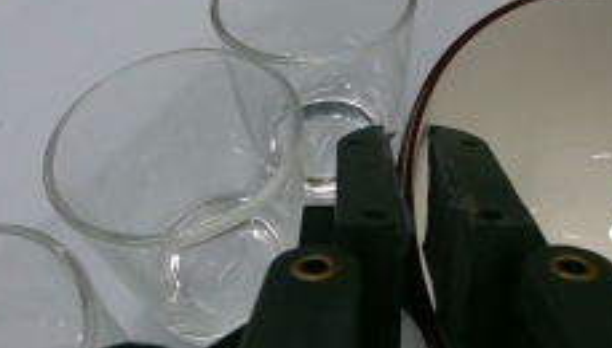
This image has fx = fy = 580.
Say whether the spot at <22, 100> is located less than 60 cm from the camera that shot this.
1. Yes
2. No
1
Am I right that the spot at <142, 247> is closer to the camera than the spot at <159, 108>, or not?
1. Yes
2. No
1
Give me the range from the camera to the spot at <20, 41>.
1. 105.5 cm
2. 34.7 cm
3. 60.5 cm
2
For this image, is the camera closer to the spot at <463, 4> or not, when compared with the spot at <263, 172>?
1. Yes
2. No
2
depth from camera for the spot at <346, 306>
1. 19.6 cm
2. 6.4 cm
3. 34.4 cm
4. 11.2 cm
2
